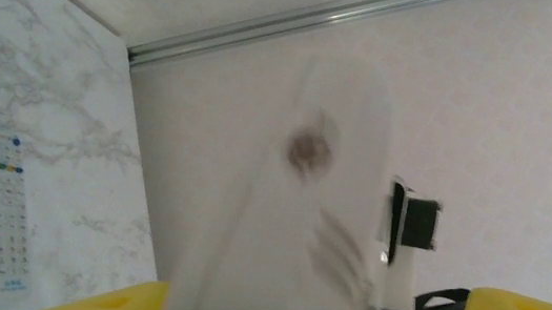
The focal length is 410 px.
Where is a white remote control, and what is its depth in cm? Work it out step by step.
Position in the image: (5, 219)
Opposite edges: (6, 135), (6, 303)
Apparent size = 303 - 135 = 168 px
True size ≈ 17.5 cm
Depth = focal length × true size / apparent size = 410 × 17.5 / 168 = 42.7 cm
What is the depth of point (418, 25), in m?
0.80
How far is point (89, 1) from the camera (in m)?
0.66
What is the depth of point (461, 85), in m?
0.78
